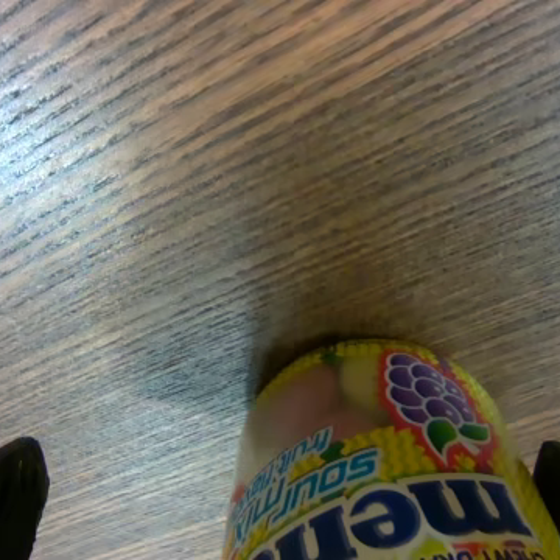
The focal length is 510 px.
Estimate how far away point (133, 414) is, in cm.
12.0
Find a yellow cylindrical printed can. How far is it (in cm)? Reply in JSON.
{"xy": [381, 475], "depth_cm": 7.5}
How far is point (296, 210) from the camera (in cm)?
9.4
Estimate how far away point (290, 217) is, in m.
0.095
